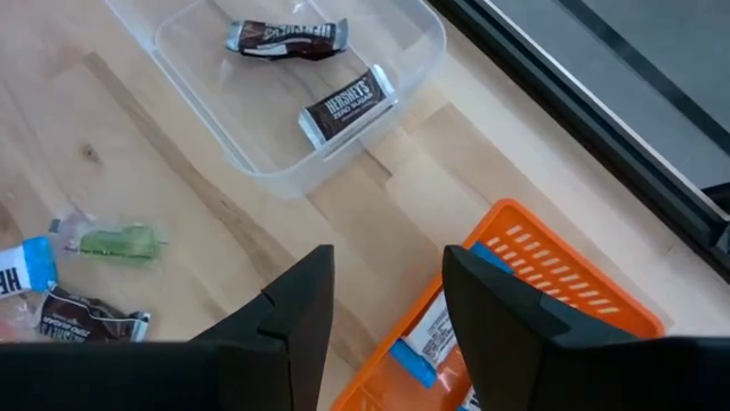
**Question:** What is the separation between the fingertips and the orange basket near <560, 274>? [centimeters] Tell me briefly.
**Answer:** The distance from the fingertips to the orange basket near <560, 274> is 15.6 cm.

